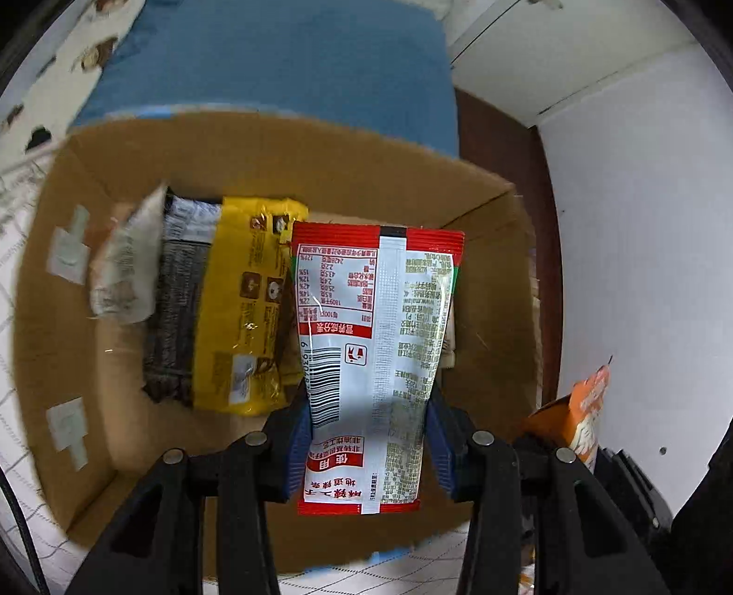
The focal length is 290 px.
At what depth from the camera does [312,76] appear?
559 millimetres

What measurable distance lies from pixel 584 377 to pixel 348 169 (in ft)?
5.88

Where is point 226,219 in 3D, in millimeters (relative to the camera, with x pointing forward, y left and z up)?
(178, 97, 55)

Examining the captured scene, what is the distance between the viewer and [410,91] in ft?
2.16

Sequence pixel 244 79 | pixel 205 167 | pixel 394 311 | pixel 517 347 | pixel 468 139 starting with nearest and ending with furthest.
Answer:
1. pixel 394 311
2. pixel 205 167
3. pixel 517 347
4. pixel 244 79
5. pixel 468 139

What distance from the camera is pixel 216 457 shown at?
0.07 m

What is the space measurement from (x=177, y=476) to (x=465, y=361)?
26.0 cm

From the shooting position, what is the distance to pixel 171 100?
439mm

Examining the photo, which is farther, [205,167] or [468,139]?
[468,139]

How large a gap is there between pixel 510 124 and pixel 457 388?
1.81 metres

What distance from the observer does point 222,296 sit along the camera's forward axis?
0.563 ft

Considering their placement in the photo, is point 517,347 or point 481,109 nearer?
point 517,347

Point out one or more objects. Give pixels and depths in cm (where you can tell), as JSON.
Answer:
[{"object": "yellow packet", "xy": [245, 304], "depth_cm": 17.9}, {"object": "red-and-white packet", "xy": [375, 346], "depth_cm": 10.2}, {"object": "open cardboard box", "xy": [61, 281]}]

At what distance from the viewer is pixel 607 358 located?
113.2 cm

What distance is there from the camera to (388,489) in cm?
10.6

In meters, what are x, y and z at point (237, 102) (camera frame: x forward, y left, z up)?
(0.493, 0.295, 0.450)

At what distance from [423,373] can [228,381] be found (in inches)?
5.38

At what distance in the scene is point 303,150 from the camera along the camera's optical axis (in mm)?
164
